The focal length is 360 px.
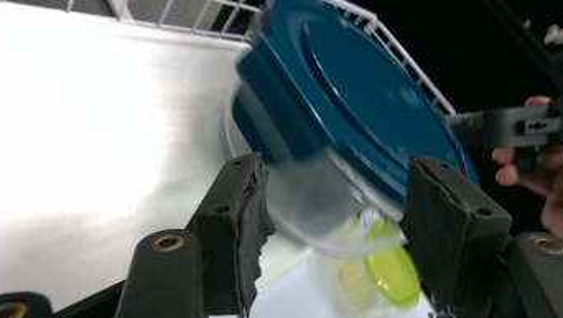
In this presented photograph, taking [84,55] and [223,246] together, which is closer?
[223,246]

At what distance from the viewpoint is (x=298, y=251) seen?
0.44m

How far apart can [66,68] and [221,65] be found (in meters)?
0.24

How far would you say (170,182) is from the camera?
15.31 inches

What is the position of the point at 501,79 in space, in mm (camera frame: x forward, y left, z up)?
(1001, -637, 229)

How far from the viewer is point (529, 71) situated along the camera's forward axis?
0.96 meters

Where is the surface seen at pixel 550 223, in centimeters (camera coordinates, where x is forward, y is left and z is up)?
(26.6, -21.3, -5.1)

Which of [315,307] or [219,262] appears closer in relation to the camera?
[219,262]

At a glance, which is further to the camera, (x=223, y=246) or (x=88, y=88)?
(x=88, y=88)

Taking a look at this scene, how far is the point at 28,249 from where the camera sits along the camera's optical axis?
27.5 centimetres

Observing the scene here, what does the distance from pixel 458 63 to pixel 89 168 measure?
1.07 metres

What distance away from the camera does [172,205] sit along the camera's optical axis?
373 millimetres

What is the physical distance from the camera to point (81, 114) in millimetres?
386

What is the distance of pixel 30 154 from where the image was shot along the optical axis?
0.33 meters

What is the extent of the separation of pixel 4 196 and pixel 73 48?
216 mm

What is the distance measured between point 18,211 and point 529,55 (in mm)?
1159

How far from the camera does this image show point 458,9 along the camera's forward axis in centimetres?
106.2
